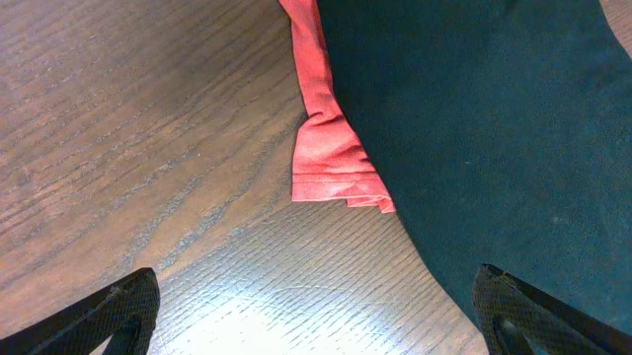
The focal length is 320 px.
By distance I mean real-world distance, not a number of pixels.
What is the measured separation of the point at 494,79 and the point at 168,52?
23.5 centimetres

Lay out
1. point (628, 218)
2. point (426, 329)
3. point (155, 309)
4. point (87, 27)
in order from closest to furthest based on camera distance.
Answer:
point (155, 309)
point (87, 27)
point (426, 329)
point (628, 218)

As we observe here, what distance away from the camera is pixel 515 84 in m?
0.243

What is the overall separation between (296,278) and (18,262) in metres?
0.175

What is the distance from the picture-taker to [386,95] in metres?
0.227

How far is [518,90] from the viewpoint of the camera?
244mm

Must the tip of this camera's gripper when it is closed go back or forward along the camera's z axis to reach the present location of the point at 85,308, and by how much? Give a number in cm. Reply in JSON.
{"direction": "back", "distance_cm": 2.3}

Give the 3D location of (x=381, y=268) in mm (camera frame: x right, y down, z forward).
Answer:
(50, 67, 231)

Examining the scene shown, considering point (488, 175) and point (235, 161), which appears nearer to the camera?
point (235, 161)

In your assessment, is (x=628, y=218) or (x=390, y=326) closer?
(x=390, y=326)

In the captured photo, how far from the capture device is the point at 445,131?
235mm

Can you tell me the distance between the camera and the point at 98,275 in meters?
0.204

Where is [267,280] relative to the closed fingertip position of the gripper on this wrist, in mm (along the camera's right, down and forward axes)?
(-31, 37, 124)

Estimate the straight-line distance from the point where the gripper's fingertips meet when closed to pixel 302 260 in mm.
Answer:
131

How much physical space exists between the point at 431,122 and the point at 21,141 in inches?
10.65

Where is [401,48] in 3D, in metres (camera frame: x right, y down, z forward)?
(0.063, -0.091, 0.228)

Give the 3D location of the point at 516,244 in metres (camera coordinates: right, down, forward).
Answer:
(0.156, 0.052, 0.243)

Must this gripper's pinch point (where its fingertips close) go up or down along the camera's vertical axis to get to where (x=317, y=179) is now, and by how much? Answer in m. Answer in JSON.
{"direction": "up", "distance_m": 0.032}

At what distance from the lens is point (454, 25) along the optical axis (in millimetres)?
235

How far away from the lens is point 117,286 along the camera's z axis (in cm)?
8.2

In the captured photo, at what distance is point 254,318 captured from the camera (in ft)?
0.714

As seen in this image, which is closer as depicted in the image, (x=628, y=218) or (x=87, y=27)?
(x=87, y=27)

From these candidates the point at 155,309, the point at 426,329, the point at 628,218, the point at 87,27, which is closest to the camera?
the point at 155,309

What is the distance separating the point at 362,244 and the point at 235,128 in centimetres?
12.0

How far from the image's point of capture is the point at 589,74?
254 millimetres

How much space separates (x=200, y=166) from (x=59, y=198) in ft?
0.292

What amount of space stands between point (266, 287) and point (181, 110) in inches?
5.19
